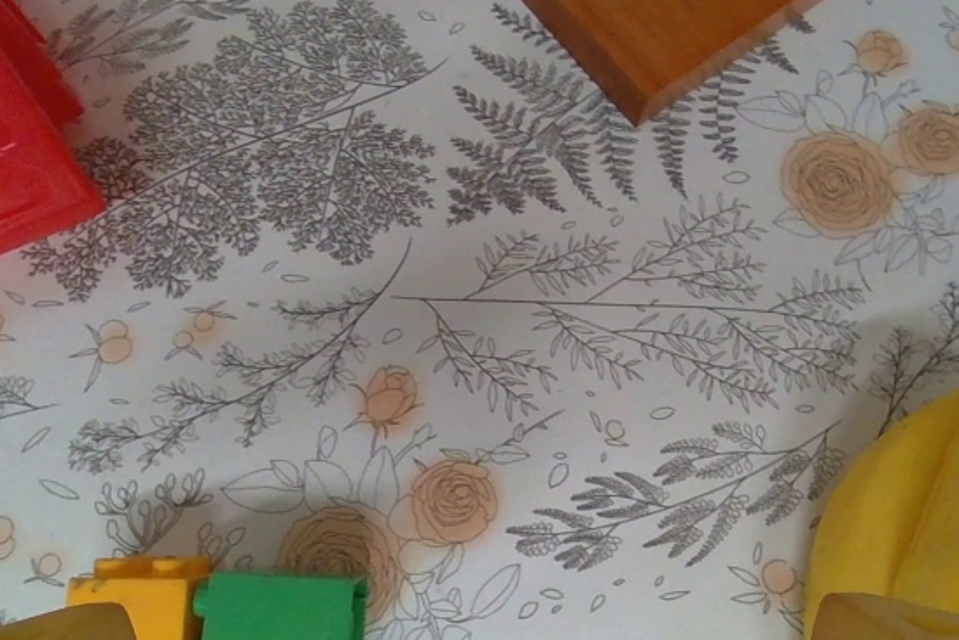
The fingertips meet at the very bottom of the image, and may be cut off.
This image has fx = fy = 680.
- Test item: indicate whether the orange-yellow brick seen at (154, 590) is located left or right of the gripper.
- left
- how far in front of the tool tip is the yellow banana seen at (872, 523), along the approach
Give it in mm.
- 81 mm
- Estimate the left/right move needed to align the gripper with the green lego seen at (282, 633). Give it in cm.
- left: 4.9 cm
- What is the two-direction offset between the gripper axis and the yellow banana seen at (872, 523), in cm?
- right: 11.1 cm and down: 4.4 cm
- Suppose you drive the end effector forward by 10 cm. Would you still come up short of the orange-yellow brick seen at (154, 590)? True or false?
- false
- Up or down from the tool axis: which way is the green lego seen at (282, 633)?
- down
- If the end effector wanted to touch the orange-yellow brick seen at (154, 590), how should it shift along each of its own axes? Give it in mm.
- left: 83 mm, down: 55 mm and forward: 69 mm
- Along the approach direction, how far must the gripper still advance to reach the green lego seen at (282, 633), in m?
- 0.062 m
